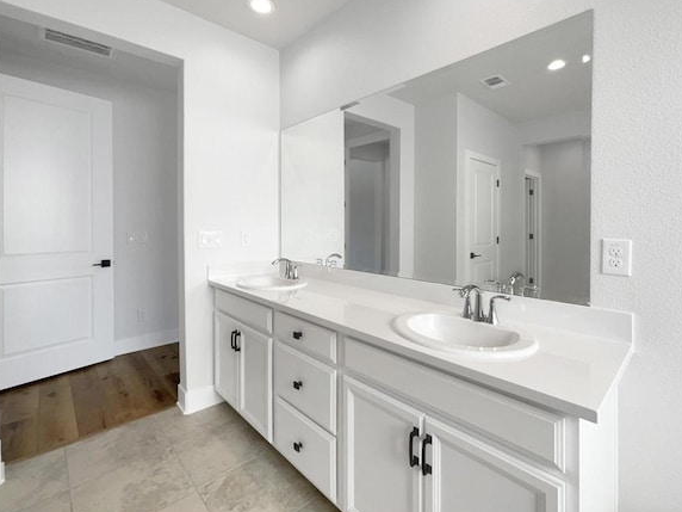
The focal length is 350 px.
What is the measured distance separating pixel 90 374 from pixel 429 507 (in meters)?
2.90

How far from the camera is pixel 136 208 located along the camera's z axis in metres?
3.35

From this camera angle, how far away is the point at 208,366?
2339 mm

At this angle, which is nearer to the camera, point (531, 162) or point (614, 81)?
point (614, 81)

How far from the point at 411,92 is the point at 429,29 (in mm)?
269

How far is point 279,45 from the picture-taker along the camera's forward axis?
2.56m

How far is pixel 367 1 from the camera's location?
1903 millimetres

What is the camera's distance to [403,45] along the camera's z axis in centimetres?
172

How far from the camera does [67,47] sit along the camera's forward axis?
8.59 ft

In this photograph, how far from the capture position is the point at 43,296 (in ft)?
8.84

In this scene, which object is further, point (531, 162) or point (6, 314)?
point (6, 314)

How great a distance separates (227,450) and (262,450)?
192 mm

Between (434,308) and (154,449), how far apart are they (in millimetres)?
1668

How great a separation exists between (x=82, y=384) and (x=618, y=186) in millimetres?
3406

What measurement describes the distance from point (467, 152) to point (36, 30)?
289cm

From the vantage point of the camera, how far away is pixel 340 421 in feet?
4.31

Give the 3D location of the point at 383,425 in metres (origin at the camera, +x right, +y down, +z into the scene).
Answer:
(0.14, 0.56, 1.15)

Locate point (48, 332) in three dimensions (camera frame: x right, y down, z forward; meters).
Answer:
(-2.21, 0.58, 2.73)

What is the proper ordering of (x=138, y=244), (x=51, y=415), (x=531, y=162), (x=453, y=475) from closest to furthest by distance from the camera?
(x=453, y=475)
(x=531, y=162)
(x=51, y=415)
(x=138, y=244)

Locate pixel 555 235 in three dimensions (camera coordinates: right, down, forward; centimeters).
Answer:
(80, -7, 127)

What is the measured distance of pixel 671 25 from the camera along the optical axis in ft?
3.20

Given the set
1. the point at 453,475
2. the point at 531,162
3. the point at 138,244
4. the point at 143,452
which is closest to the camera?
the point at 453,475

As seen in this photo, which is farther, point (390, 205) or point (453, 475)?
point (390, 205)
